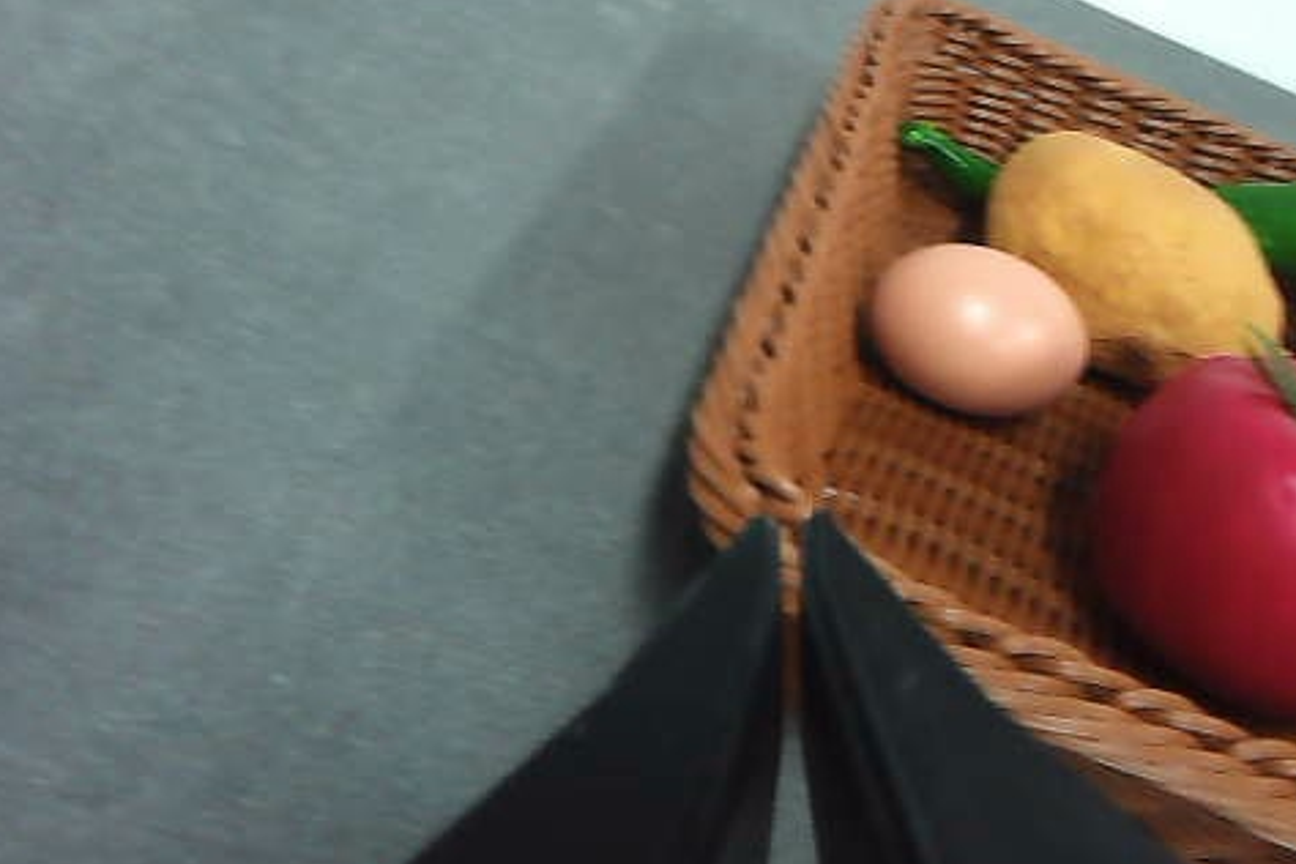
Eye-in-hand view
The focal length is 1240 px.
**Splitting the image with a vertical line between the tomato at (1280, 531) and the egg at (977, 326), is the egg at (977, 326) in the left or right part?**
left

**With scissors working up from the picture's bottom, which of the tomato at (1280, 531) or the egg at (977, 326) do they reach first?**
the tomato

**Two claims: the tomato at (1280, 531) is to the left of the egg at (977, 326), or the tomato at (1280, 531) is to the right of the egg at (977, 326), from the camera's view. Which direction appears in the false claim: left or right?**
left

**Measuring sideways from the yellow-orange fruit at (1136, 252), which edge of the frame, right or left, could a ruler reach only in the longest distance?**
left

